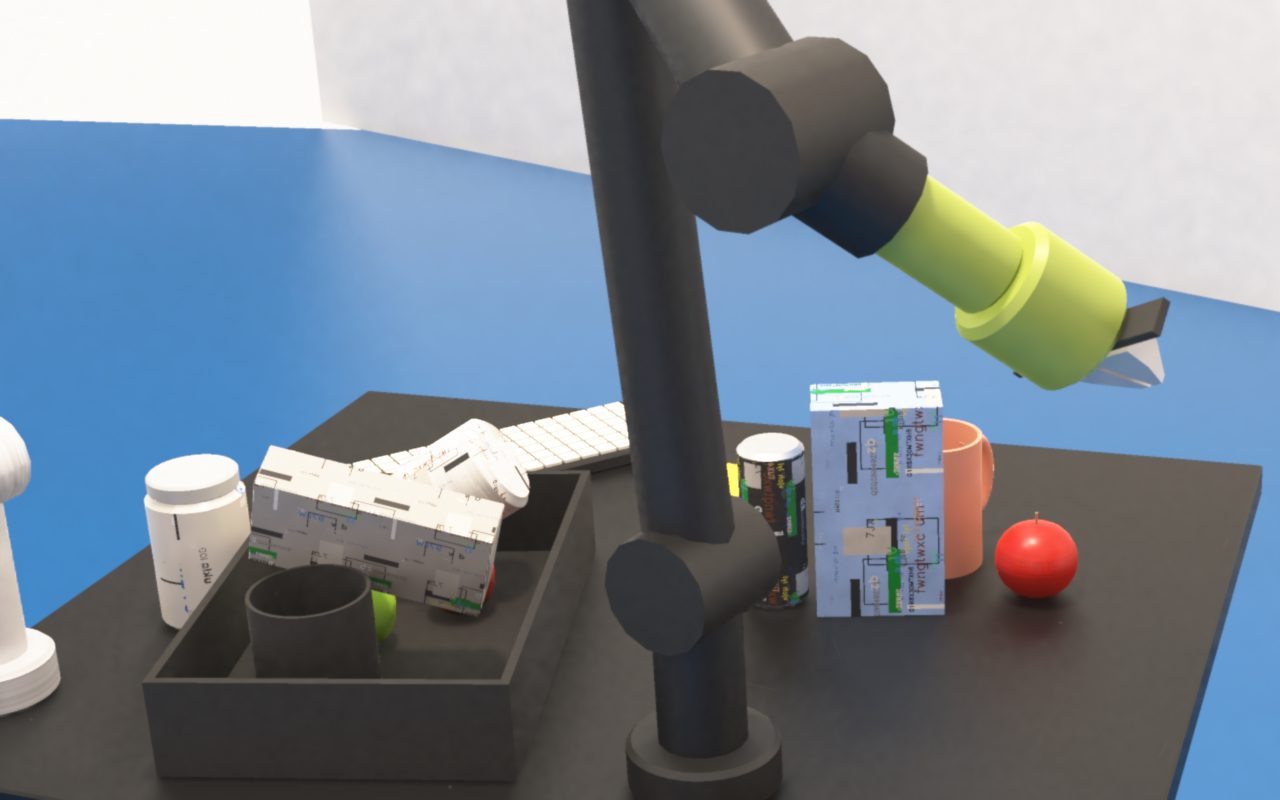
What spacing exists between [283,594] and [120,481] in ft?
7.950

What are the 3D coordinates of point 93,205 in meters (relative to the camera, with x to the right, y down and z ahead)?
(-1.564, -0.556, 5.882)

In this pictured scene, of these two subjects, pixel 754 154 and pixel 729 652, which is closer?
pixel 754 154

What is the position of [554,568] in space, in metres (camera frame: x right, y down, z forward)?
(-0.065, 0.129, 1.574)

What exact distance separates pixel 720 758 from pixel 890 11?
377.0 cm

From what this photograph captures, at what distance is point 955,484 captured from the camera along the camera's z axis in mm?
1653

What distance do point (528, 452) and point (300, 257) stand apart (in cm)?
338.9

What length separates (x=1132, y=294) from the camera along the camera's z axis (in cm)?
454.3

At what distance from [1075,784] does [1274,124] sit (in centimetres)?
317.0

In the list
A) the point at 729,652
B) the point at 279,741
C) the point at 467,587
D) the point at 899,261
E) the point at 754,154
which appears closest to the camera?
the point at 754,154

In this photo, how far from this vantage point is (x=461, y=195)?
5734 millimetres

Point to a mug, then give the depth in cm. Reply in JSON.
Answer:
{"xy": [316, 636], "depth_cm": 146.3}

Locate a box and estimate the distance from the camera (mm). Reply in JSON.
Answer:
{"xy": [375, 529], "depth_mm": 1507}

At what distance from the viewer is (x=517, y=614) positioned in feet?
5.444

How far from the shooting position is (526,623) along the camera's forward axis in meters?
1.481

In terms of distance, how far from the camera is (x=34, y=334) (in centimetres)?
475.5

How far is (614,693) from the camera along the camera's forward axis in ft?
5.023

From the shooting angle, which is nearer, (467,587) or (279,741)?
(279,741)

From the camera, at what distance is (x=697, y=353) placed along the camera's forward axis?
50.61 inches
